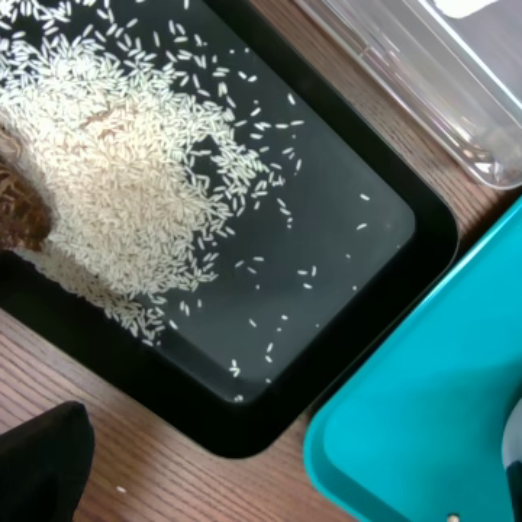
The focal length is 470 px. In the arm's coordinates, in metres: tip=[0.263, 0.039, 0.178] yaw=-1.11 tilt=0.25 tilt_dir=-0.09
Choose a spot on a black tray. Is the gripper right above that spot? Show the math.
Black tray: at (386, 260)
Spot straight below the gripper: (275, 242)
Gap right in the image ~ 0.066 m
Gap up in the image ~ -0.011 m
Image right, in the arm's axes = (cos(yaw), sin(yaw)) = (cos(-1.11), sin(-1.11)) = (0.445, -0.896)
Image up, in the arm's axes = (-sin(yaw), cos(yaw)) = (0.896, 0.445)
Move = gap right * image right + gap up * image up = 0.066 * (0.445, -0.896) + (-0.011) * (0.896, 0.445) = (0.020, -0.064) m
Goal = tip + move = (0.263, 0.039) + (0.020, -0.064) = (0.283, -0.025) m
Distance to move = sqrt(0.020**2 + (-0.064)**2) = 0.067 m
Lined up (within 0.02 m)? 0.067 >= 0.02, so no
